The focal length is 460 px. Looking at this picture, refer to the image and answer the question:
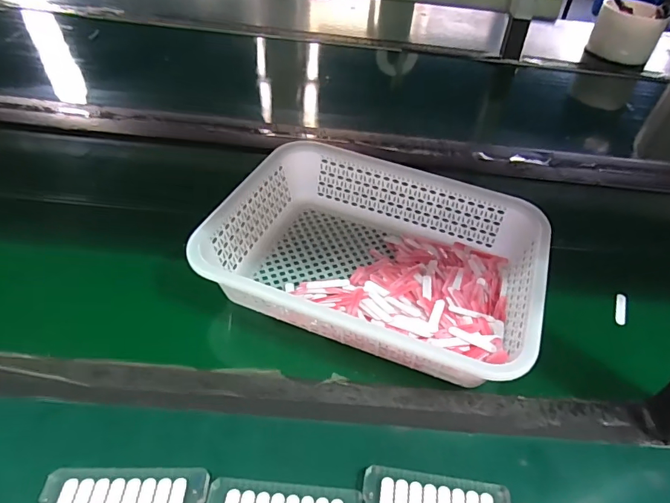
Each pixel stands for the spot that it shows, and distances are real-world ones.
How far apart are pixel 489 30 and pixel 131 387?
126.1 cm

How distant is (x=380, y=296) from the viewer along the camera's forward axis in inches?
20.69

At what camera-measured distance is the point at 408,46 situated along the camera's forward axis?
110.3cm

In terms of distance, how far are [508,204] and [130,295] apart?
1.760ft

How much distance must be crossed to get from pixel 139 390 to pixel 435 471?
285mm

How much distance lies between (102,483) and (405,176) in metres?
0.453

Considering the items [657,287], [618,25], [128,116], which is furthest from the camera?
[618,25]

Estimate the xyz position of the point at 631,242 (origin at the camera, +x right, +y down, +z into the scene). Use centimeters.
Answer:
(40.2, -1.2, 59.2)

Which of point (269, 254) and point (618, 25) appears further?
point (618, 25)

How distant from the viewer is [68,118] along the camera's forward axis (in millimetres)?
801

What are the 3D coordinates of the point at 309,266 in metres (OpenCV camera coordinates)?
(-0.030, 0.019, 0.574)

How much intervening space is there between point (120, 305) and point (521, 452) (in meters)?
0.549

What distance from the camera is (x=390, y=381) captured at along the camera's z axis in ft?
1.542

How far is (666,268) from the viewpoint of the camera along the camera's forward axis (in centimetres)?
52.9

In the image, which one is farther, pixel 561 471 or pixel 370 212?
pixel 370 212

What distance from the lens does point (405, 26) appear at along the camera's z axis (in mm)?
1580

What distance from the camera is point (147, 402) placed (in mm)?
436

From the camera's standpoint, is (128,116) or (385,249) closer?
(385,249)

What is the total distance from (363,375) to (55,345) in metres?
0.404

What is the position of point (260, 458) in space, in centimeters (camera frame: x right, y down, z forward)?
(-6.6, 18.5, 41.3)

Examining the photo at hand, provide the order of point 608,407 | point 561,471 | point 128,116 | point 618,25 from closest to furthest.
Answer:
point 561,471 → point 608,407 → point 128,116 → point 618,25

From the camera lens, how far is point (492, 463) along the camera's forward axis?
15.94 inches

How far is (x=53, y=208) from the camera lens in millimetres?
681
